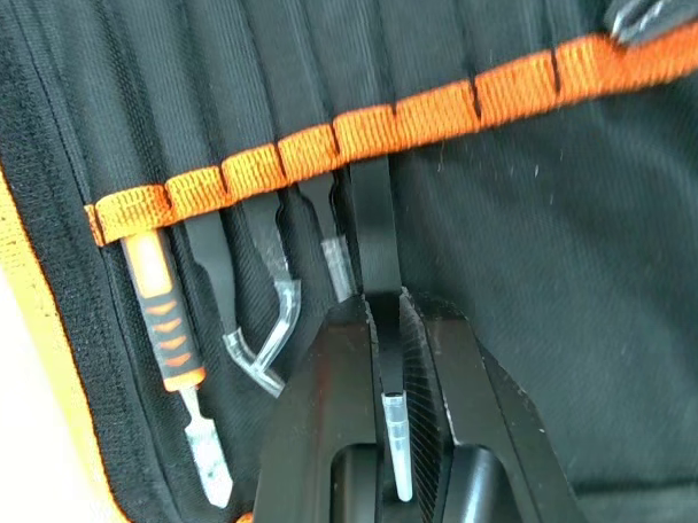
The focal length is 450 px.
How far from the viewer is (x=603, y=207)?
0.09 m

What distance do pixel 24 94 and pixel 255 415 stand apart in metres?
0.09

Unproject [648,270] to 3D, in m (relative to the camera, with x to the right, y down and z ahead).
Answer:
(0.063, 0.002, 0.094)

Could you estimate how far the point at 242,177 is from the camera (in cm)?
9.7

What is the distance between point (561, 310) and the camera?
0.328ft

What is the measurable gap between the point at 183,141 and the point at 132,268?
0.03 m

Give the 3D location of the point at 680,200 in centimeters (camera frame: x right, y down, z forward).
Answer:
(6.5, -1.2, 8.8)

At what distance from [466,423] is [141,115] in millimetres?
91

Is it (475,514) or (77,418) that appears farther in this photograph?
(77,418)

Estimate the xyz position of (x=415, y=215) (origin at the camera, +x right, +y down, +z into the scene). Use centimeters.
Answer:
(1.5, -1.0, 10.0)

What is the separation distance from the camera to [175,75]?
0.10 metres

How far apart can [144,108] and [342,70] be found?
0.148ft

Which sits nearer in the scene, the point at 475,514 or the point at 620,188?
the point at 475,514

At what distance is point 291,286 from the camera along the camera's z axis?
0.340 ft

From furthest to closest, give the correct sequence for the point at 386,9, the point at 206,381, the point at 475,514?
the point at 206,381 > the point at 386,9 > the point at 475,514

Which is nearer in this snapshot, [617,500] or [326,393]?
[326,393]

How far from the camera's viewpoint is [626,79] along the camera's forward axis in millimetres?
84

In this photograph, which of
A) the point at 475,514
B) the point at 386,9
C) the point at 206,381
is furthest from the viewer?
the point at 206,381

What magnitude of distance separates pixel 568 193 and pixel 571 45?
28mm

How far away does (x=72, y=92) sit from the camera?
0.10 m

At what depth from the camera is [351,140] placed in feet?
0.30

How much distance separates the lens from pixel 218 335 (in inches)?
4.30

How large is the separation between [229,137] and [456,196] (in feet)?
0.17
